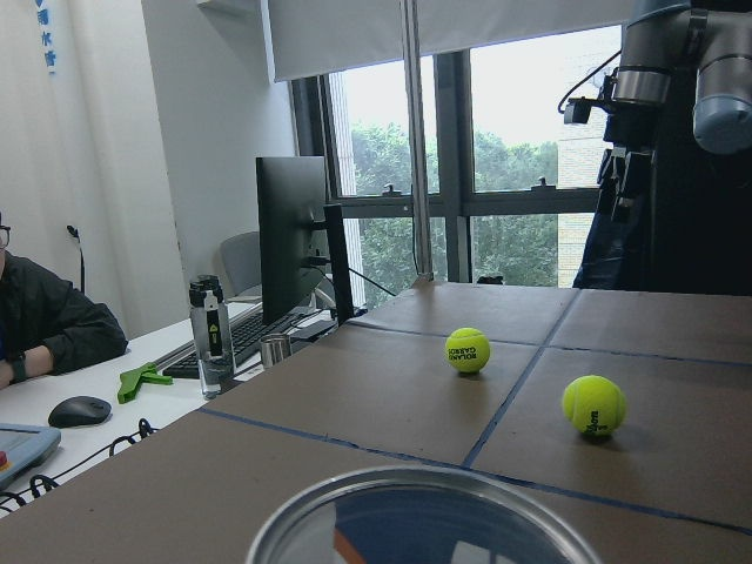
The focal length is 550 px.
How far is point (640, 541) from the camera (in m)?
0.456
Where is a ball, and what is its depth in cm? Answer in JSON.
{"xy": [593, 402], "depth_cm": 60.2}
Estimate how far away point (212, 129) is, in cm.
243.9
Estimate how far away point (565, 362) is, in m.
0.841
